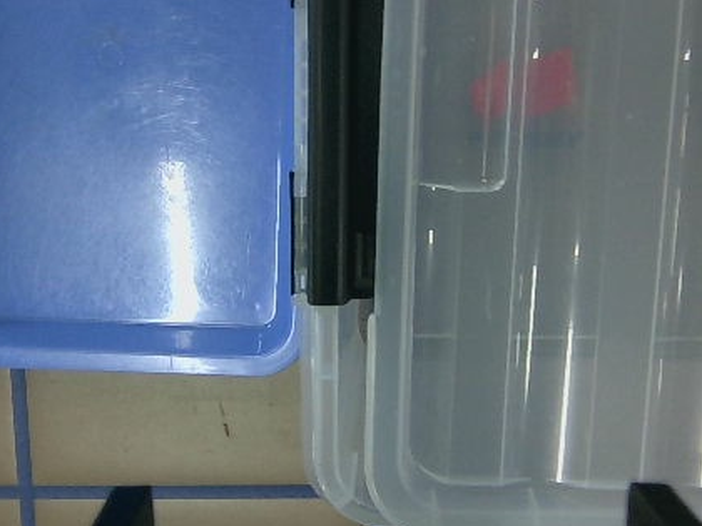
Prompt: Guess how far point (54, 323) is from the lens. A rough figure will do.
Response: 50 centimetres.

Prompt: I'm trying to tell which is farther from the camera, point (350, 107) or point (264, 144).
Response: Point (264, 144).

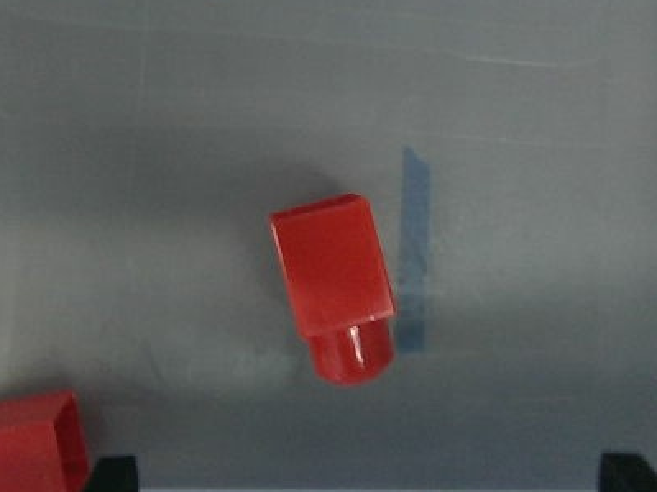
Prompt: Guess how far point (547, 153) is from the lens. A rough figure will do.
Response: 27 centimetres.

